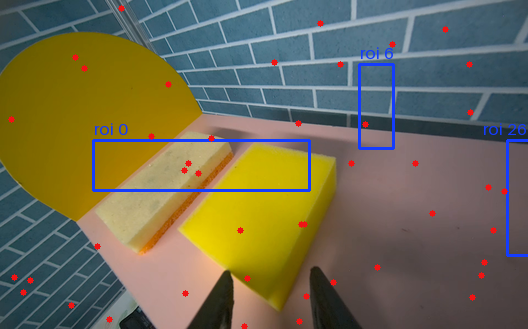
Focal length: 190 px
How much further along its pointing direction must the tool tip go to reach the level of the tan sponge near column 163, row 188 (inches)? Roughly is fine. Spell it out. three inches
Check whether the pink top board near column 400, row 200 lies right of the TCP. yes
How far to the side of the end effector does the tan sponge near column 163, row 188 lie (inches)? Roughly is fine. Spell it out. left: four inches
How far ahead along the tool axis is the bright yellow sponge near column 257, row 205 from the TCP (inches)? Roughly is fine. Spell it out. one inch
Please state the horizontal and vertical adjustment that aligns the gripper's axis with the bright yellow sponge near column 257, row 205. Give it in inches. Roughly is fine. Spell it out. left: zero inches, up: one inch
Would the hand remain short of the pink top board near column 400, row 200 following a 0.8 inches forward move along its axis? yes
